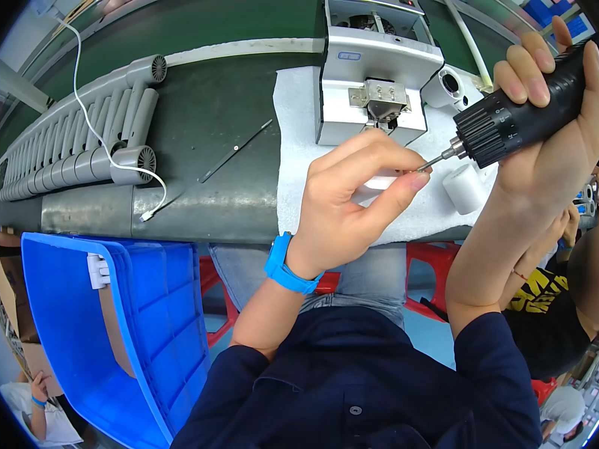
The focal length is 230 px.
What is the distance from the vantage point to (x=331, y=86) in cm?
21.9

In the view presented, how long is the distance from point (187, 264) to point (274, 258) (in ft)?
1.443

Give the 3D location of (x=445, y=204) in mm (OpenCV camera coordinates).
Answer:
(221, -30, 301)

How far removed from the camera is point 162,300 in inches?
15.75

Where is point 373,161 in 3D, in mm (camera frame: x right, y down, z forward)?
(40, -35, 119)

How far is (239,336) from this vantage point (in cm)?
27.9

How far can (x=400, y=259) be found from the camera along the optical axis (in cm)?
48.4

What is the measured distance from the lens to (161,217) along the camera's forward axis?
298mm

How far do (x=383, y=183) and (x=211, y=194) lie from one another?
0.787 feet

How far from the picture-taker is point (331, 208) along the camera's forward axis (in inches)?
5.37

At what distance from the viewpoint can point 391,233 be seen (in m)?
0.298

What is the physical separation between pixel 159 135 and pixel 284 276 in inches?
12.00

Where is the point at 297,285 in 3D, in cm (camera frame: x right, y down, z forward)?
(-0.2, 5.2, 19.2)

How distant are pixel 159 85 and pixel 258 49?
184mm

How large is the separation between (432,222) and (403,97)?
0.188m

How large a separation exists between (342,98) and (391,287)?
0.397m

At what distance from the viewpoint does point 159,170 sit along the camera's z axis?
0.302m

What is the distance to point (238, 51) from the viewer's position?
0.297 meters
